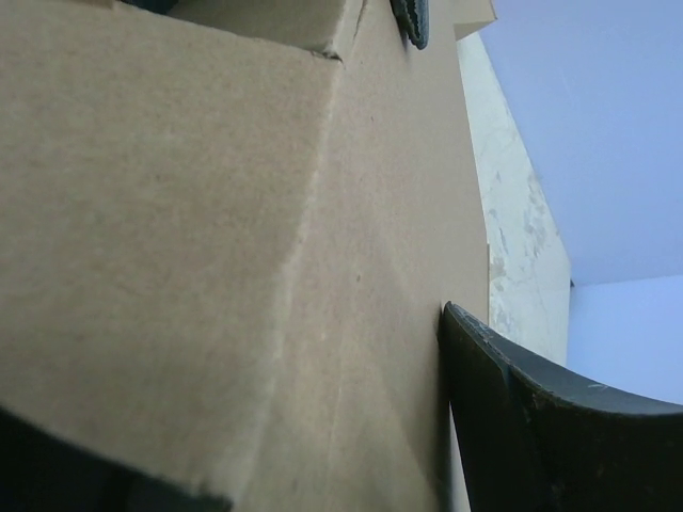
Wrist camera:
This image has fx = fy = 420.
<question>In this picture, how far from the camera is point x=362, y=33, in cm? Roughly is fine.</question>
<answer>7 cm, roughly.</answer>
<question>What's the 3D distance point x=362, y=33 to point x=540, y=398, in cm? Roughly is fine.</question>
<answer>Around 7 cm, point to point.</answer>
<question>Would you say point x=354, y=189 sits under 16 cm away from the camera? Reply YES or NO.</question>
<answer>YES</answer>
